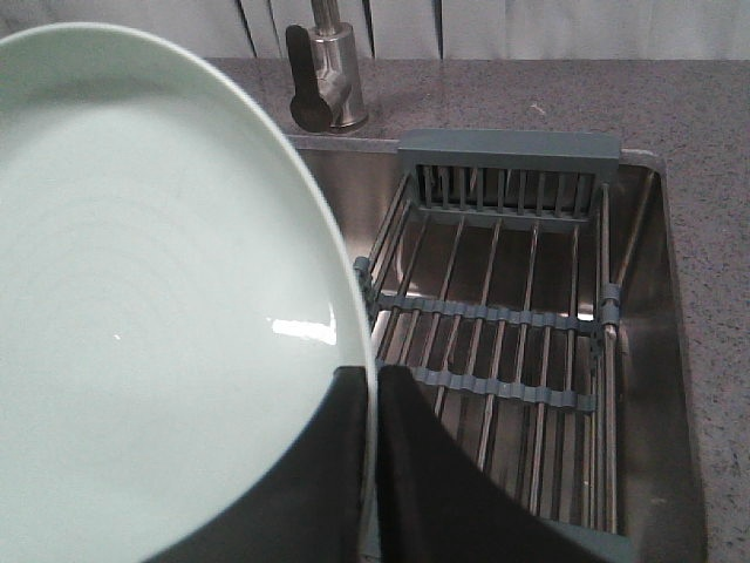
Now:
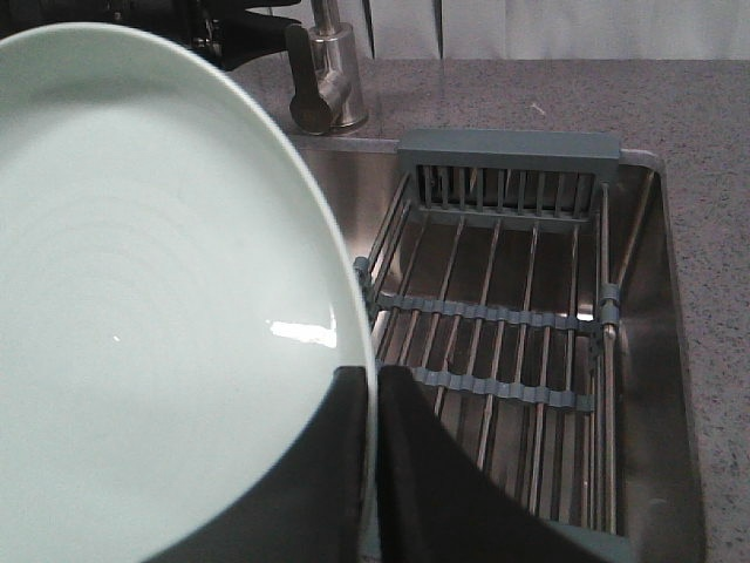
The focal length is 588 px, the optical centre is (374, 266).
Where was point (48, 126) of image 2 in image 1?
[51, 125]
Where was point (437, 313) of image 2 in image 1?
[438, 313]
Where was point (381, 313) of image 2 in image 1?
[381, 313]
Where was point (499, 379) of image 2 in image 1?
[500, 379]
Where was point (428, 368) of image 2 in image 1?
[428, 368]
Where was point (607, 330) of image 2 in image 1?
[608, 330]
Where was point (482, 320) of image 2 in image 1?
[482, 320]
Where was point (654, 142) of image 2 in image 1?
[654, 142]
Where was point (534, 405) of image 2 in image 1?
[535, 404]
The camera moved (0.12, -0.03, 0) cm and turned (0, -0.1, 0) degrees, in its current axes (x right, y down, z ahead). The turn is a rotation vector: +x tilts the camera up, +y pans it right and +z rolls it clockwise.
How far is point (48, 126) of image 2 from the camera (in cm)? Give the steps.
In image 1: (51, 125)
Lens distortion: small
Corrected for the turn = (51, 125) rotated by (0, 0.1, 0) degrees = (52, 125)
Parallax in x = 52 - 48 = 4 px, too small to triangulate
Estimated depth: about 17.8 cm
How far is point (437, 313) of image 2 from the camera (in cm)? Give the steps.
In image 1: (438, 313)
Lens distortion: small
Corrected for the turn = (438, 313) rotated by (0, 0.1, 0) degrees = (439, 313)
Parallax in x = 439 - 437 = 2 px, too small to triangulate
Estimated depth: about 47.0 cm
